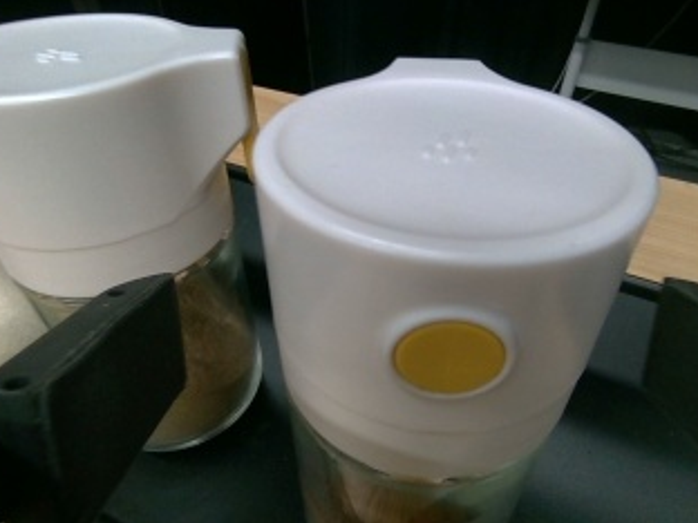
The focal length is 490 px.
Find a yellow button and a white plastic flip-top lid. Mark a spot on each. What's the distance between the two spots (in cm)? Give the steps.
Yellow button: at (450, 354), depth: about 6.1 cm
White plastic flip-top lid: at (432, 157), depth: about 7.1 cm
Gap across the image: about 2.7 cm
Depth gap = 7.1 - 6.1 = 1.0 cm
Distance = sqrt(gap across the image^2 + depth gap^2) = sqrt(2.7^2 + 1.0^2) = 2.9 cm
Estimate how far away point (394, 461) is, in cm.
8.0
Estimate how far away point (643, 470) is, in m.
0.168
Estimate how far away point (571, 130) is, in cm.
7.7
